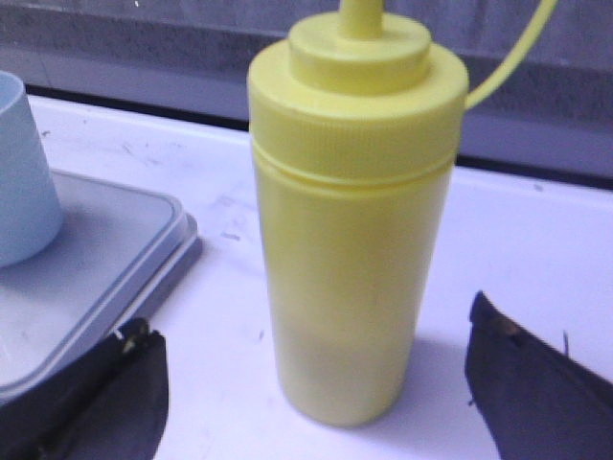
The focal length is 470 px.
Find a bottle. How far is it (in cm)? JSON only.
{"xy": [358, 100], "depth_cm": 11.8}
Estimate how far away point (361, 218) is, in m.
0.131
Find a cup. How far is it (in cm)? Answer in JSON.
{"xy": [31, 211], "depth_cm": 24.0}
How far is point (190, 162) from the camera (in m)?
0.392
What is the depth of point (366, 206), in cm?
12.8
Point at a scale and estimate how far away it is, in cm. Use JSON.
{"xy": [126, 241], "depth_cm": 26.6}
